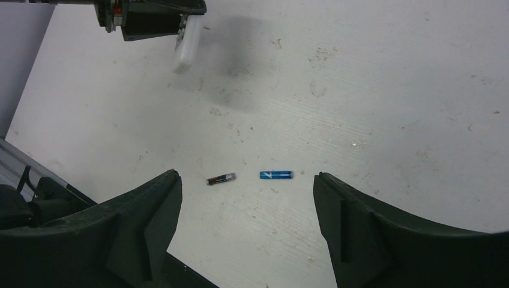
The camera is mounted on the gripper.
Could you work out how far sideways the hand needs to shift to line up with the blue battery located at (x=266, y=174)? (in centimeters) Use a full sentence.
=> The left-right offset of the blue battery located at (x=266, y=174) with respect to the end effector is 2.1 centimeters to the right.
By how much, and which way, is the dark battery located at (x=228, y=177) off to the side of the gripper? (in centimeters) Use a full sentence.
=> Taken left-right from the claw, the dark battery located at (x=228, y=177) is located 3.0 centimeters to the left.
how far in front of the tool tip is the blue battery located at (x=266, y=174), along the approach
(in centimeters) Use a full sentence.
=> The axial distance from the jaws to the blue battery located at (x=266, y=174) is 11.1 centimeters.
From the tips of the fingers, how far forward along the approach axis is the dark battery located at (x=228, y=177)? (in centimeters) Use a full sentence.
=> Counting only the direction the gripper points, the dark battery located at (x=228, y=177) is ahead of the jaw tips by 11.7 centimeters.
